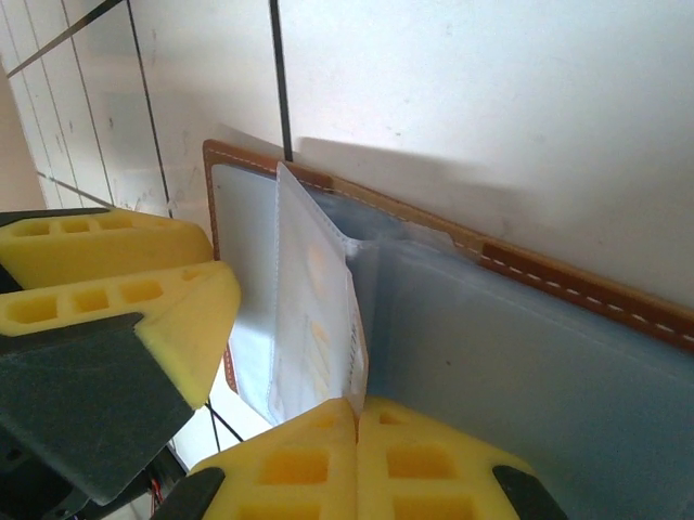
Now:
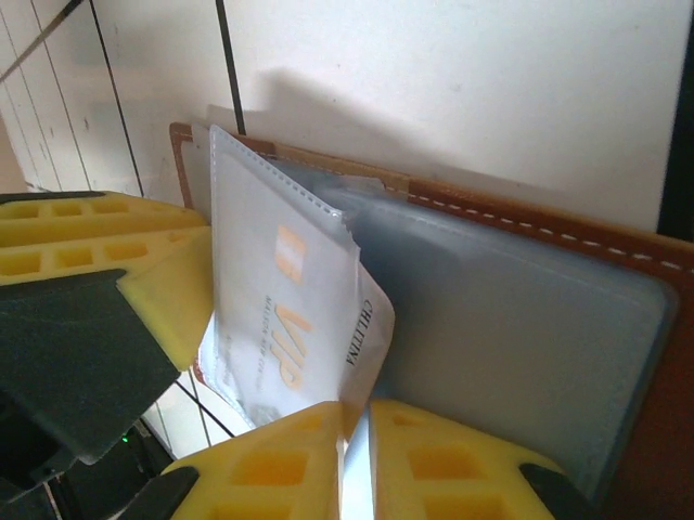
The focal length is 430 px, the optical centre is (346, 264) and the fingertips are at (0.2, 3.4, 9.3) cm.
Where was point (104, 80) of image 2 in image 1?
[135, 83]
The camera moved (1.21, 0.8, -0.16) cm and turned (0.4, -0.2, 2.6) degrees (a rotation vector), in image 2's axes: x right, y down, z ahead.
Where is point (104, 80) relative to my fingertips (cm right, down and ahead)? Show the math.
Same point in image 1: (135, 83)
Lens distortion: small
Corrected for the turn = (135, 83) rotated by (-0.4, 0.2, -2.6) degrees = (130, 96)
Shift in x = 130 − 104 = 26 px
Pixels from centre = 130 − 346 = -216 px
Depth = (focal length × move right − pixels from centre × move ahead) ÷ shift = (430 × 1.21 − (-216) × (-0.16)) ÷ 26 = (520.3 − 34.56) ÷ 26 = 485.74 ÷ 26 = 18.7 cm
Right of the camera ≈ -10.7 cm
Down from the camera ≈ -8.1 cm
From the fingertips = (right, down, depth) − fingertips = (-10.7, -8.1, 18.7) − (0.2, 3.4, 9.3) = (-10.9, -11.5, 9.4) cm
Is that point where the fingertips would close? no
